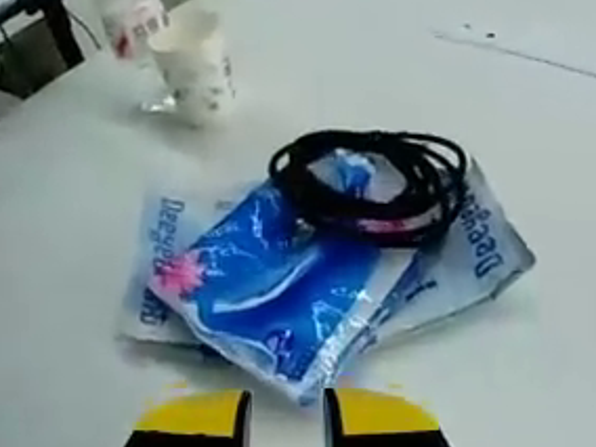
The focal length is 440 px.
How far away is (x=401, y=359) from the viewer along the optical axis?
20.1 centimetres

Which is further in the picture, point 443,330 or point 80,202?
point 80,202

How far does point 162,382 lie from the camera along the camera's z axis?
0.212 meters

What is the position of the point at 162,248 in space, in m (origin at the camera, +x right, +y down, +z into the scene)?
(-0.078, 0.015, 0.249)

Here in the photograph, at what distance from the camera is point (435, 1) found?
0.498 meters

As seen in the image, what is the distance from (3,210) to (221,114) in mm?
225

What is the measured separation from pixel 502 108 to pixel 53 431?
0.381 m

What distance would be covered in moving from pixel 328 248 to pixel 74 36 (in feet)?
2.221

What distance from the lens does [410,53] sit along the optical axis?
15.86 inches

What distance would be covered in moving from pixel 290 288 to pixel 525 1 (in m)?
0.507

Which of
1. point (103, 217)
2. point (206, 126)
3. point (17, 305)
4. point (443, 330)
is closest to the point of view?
point (443, 330)

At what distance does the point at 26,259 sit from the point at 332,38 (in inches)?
14.76

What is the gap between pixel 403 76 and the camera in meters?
0.374

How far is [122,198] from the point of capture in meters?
0.325

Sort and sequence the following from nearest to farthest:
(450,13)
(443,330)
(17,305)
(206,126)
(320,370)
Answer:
1. (320,370)
2. (443,330)
3. (17,305)
4. (206,126)
5. (450,13)

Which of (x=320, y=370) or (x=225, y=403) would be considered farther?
(x=320, y=370)

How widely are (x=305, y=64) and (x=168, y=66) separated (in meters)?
0.153

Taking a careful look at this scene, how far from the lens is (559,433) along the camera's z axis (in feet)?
0.515

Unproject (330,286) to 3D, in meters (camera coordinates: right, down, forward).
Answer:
(0.016, 0.030, 0.213)

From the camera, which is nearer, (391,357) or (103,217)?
(391,357)

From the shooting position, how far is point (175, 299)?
20.1cm

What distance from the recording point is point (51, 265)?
28.6 cm

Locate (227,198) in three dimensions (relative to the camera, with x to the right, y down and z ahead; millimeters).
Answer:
(-45, -16, 281)
